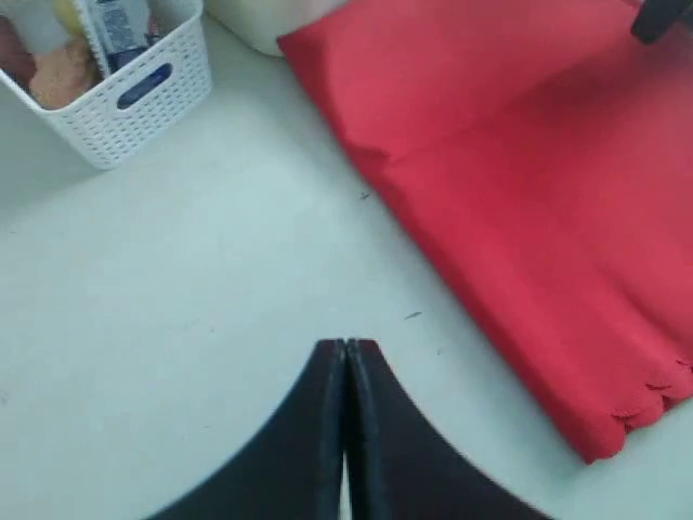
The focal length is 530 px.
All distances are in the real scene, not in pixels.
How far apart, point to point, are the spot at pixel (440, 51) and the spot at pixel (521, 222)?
17.8 centimetres
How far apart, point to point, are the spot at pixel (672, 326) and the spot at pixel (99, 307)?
41.7 centimetres
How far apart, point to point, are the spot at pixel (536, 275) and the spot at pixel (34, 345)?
37.0 centimetres
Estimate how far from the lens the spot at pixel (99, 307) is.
39.6 centimetres
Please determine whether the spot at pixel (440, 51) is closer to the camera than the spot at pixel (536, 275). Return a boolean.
false
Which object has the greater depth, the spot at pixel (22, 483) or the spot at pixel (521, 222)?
the spot at pixel (521, 222)
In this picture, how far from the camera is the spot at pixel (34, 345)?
38.4 centimetres
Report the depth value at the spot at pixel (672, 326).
38.6 centimetres
